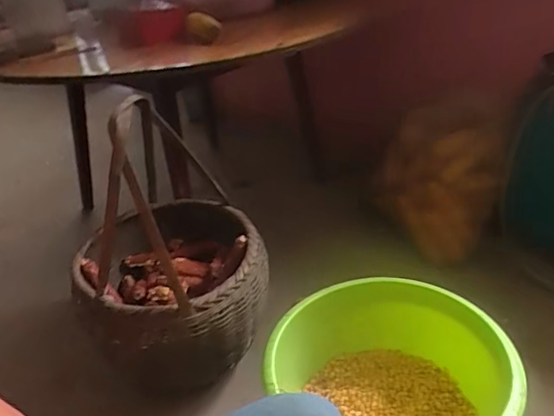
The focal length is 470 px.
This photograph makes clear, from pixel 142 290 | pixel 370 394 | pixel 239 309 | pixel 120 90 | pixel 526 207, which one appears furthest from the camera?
pixel 120 90

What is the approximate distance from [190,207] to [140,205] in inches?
12.23

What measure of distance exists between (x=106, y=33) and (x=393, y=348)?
0.960m

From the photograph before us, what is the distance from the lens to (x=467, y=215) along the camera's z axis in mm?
1326

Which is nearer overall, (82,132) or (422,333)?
(422,333)

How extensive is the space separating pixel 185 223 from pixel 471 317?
2.157 feet

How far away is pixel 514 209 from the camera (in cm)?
125.9

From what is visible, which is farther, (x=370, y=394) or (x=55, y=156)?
(x=55, y=156)

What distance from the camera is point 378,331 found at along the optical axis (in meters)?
0.865

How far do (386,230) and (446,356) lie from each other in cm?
70.0

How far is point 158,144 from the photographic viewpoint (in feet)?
3.524

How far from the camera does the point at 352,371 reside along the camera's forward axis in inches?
33.13

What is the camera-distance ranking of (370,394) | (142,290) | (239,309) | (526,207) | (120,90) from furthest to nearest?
(120,90)
(526,207)
(142,290)
(239,309)
(370,394)

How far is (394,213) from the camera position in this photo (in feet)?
4.710

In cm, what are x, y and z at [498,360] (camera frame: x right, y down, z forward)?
(35.7, 24.5, 76.4)

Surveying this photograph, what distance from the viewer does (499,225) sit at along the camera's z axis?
4.160ft

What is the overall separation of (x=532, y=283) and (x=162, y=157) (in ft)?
3.183

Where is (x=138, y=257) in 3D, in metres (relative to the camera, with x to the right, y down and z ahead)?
(-0.323, 0.116, 1.109)

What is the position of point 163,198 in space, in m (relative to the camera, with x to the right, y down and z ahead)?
(-0.277, -0.024, 1.157)

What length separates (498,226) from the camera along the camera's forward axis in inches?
50.19

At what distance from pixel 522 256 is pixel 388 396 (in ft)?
2.159

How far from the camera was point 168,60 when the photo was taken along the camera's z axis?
0.915 meters
